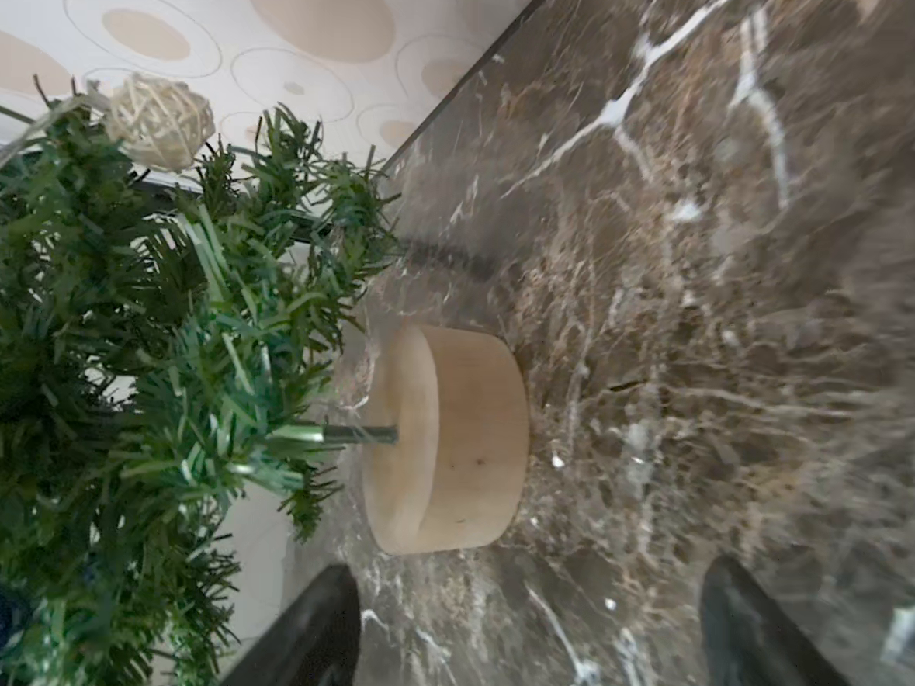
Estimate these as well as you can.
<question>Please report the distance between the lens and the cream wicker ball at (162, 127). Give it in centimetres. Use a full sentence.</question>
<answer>In this image, the depth of the cream wicker ball at (162, 127) is roughly 16.5 centimetres.</answer>
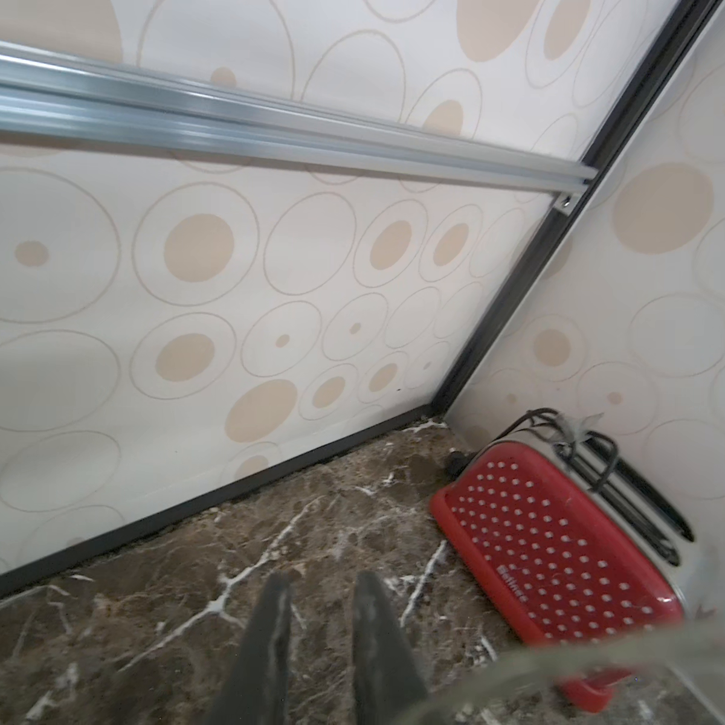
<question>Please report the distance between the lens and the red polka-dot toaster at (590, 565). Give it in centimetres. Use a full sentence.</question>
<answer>In this image, the depth of the red polka-dot toaster at (590, 565) is roughly 42.8 centimetres.</answer>
